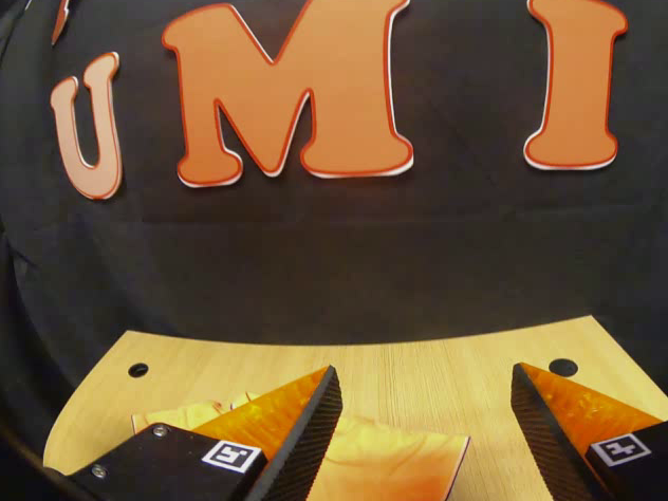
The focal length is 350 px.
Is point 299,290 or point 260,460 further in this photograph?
point 299,290

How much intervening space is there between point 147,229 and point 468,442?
0.669 metres

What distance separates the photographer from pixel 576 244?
0.456 m

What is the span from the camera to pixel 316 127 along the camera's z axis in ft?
1.396

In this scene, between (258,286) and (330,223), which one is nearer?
(330,223)

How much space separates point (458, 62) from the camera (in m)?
0.347

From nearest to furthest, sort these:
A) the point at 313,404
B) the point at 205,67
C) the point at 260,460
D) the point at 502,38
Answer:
the point at 260,460 → the point at 313,404 → the point at 502,38 → the point at 205,67

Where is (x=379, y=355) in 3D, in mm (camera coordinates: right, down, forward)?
(79, 230, 621)

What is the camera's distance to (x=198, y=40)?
0.379 metres

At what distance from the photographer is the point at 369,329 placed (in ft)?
2.064

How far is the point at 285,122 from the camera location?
0.428 m

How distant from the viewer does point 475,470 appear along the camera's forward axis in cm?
32.7

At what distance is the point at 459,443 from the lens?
1.243 feet

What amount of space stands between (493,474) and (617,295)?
474 mm

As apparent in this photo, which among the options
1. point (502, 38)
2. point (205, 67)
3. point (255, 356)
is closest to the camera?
point (502, 38)

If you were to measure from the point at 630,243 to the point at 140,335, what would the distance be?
1.131m

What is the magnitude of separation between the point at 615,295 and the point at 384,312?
0.471m

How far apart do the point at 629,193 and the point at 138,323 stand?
1.111m

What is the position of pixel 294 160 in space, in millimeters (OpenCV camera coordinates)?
(-59, -140, 459)

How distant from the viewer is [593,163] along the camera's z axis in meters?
0.374

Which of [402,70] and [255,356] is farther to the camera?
[255,356]

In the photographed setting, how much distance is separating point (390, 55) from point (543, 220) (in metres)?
0.356

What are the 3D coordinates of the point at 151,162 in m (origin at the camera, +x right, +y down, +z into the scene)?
(-0.322, -0.156, 0.502)
